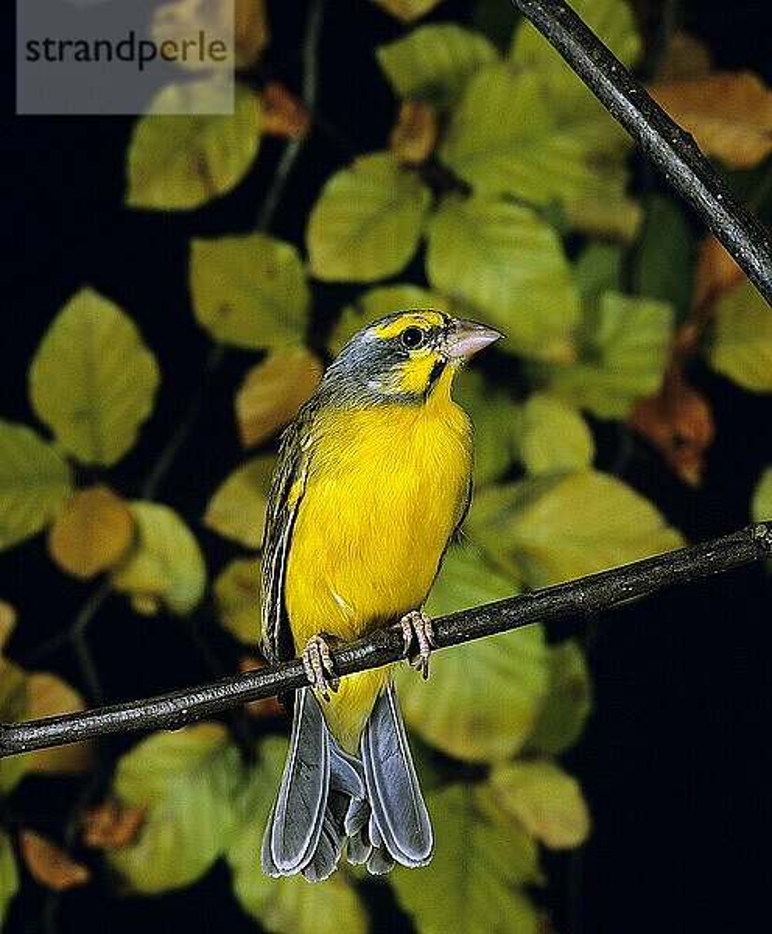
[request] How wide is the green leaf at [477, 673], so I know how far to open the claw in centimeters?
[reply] The estimated width of the green leaf at [477, 673] is 3.8 centimeters.
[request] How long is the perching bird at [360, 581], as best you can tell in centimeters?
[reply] From one end to the other, the perching bird at [360, 581] is roughly 10.4 centimeters.
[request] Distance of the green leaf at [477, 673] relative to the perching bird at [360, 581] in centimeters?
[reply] Straight-line distance, the perching bird at [360, 581] to the green leaf at [477, 673]: 15.5 centimeters.
